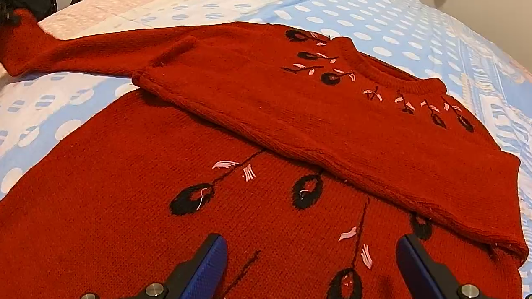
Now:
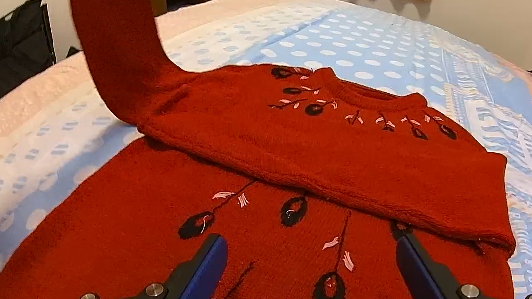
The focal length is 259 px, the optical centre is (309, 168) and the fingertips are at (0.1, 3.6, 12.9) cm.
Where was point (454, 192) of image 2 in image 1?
[472, 189]
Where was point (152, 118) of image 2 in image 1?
[150, 70]
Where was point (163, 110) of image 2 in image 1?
[162, 61]
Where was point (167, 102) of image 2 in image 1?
[168, 53]
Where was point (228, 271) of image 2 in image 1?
[230, 263]
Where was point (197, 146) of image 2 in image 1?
[199, 104]
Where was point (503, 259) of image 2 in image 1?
[515, 267]
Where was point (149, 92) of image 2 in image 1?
[148, 41]
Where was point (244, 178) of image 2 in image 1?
[252, 146]
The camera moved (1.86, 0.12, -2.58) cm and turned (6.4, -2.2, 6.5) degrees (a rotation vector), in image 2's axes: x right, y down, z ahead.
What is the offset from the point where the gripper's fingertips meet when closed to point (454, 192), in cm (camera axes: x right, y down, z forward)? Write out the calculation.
Match in image 1: (472, 189)
Lens distortion: too large to triangulate
Depth by eye ~ 21.4 cm
Right of the camera ~ 13.6 cm
Down from the camera ~ 2.2 cm
Offset = (right, down, depth) - fingertips = (13.6, 2.2, 21.4) - (0.1, 3.6, 12.9) = (13.5, -1.4, 8.5) cm
Would closing now pinch that exact spot? no
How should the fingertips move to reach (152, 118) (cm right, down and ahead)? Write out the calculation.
Match in image 1: (150, 70)
Lens distortion: too large to triangulate
Depth by eye ~ 22.6 cm
Right of the camera ~ -16.0 cm
Down from the camera ~ -5.1 cm
Offset = (right, down, depth) - fingertips = (-16.0, -5.1, 22.6) - (0.1, 3.6, 12.9) = (-16.1, -8.7, 9.7) cm
Would closing now pinch that exact spot? no
